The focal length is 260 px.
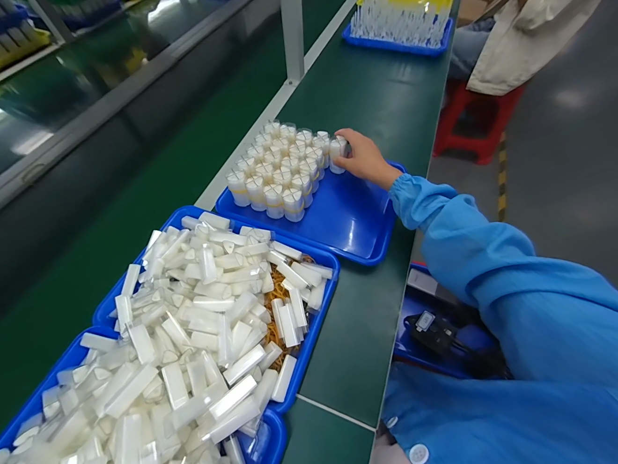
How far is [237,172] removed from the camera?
49.9 cm

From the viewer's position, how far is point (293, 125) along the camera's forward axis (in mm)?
562

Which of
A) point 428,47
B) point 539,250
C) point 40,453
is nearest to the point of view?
point 40,453

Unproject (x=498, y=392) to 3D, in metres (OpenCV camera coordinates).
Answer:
(0.194, 0.165, 0.269)

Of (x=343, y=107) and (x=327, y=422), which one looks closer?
(x=327, y=422)

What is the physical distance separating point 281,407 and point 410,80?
91.6 cm

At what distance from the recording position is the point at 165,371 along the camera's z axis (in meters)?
0.299

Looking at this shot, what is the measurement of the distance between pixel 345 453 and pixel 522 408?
0.216 meters

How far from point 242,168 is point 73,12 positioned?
1.194 meters

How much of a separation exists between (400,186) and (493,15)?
5.262ft

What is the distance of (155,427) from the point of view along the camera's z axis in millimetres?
280

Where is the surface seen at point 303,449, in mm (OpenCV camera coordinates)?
(-7, 283, 343)

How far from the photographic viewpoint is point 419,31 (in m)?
0.882

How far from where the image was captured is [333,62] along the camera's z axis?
0.947 metres

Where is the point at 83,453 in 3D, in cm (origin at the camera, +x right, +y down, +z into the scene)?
(-21.9, 21.5, 25.5)

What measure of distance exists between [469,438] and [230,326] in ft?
0.934

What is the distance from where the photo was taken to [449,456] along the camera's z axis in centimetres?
23.8

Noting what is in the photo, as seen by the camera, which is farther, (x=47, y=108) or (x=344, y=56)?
(x=47, y=108)

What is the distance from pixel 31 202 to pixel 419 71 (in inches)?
54.20

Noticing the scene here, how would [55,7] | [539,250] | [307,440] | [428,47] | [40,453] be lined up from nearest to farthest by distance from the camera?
[40,453]
[307,440]
[428,47]
[55,7]
[539,250]

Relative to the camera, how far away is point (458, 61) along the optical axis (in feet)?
4.406

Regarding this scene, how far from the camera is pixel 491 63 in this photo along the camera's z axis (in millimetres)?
1259

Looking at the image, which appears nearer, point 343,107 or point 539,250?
point 343,107
